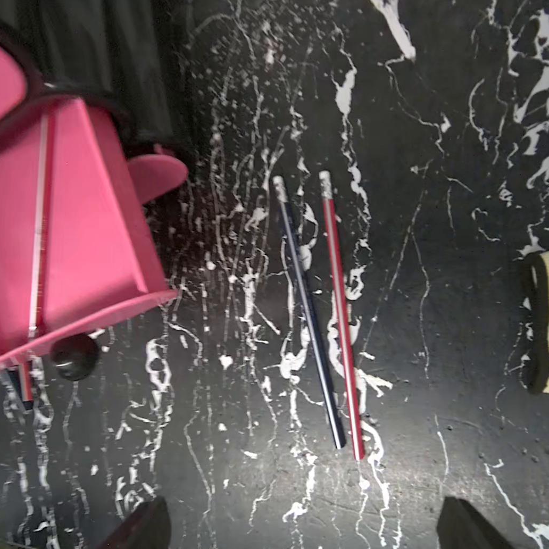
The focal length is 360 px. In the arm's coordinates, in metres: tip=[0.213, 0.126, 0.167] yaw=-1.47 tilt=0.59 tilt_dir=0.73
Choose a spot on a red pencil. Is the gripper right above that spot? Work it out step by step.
Red pencil: pixel (325, 175)
Where the gripper would land: (393, 396)
Offset right in the picture ≈ -0.046 m
Offset up in the picture ≈ 0.142 m
Picture right, in the arm's axes = (cos(yaw), sin(yaw)) = (cos(-1.47), sin(-1.47)) = (0.101, -0.995)
Picture up, in the arm's axes = (-sin(yaw), cos(yaw)) = (0.995, 0.101)
Move = offset right × picture right + offset up × picture up = -0.046 × (0.101, -0.995) + 0.142 × (0.995, 0.101) = (0.137, 0.060) m
New position = tip + move = (0.213, 0.126) + (0.137, 0.060) = (0.350, 0.186) m
Length of the move = √(0.137² + 0.060²) = 0.150 m
Lined up (within 0.02 m)? 0.150 ≥ 0.02, so no
